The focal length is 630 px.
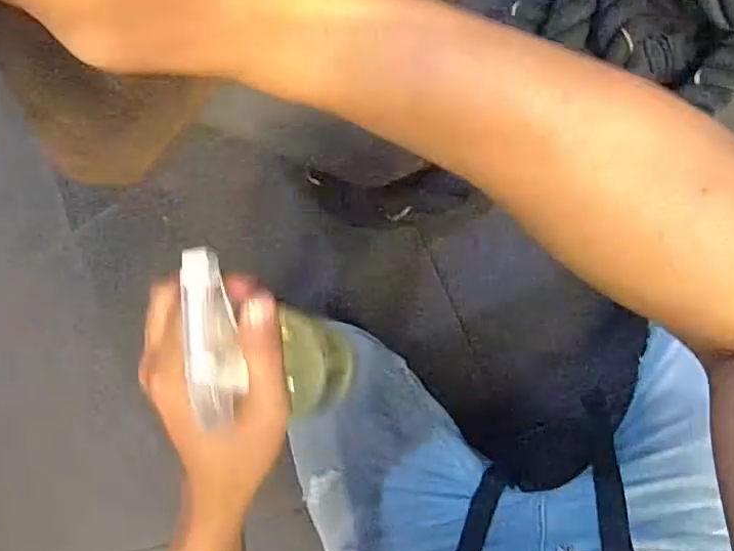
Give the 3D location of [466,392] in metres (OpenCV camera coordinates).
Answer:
(0.117, 0.136, 0.721)

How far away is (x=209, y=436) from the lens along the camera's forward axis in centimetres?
31.6

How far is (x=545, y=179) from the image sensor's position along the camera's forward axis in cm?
21.0

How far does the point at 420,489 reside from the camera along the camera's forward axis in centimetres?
56.4

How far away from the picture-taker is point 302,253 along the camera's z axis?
0.80 metres

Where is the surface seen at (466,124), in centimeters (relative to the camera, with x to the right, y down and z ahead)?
(3.5, -5.1, 21.1)

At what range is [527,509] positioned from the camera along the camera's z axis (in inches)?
20.37

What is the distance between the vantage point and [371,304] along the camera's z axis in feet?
2.53

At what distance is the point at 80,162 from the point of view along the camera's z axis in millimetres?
276

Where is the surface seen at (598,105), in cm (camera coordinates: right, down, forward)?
(7.9, -5.5, 19.7)

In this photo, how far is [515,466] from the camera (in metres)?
0.68

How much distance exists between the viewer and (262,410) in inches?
12.55
